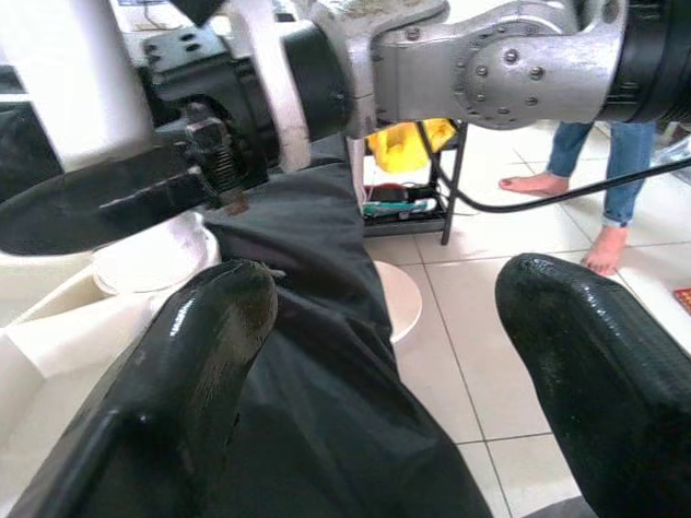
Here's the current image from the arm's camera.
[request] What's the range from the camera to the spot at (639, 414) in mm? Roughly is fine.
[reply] around 59 mm
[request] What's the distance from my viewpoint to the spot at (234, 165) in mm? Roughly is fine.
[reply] around 150 mm
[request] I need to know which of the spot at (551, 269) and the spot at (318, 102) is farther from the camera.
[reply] the spot at (318, 102)
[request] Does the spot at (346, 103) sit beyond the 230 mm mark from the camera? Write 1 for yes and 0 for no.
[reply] 0
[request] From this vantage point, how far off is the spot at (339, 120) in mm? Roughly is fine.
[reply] around 155 mm
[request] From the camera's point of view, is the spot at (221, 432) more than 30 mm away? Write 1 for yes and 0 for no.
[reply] 1
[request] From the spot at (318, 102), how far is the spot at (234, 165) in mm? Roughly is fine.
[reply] around 36 mm
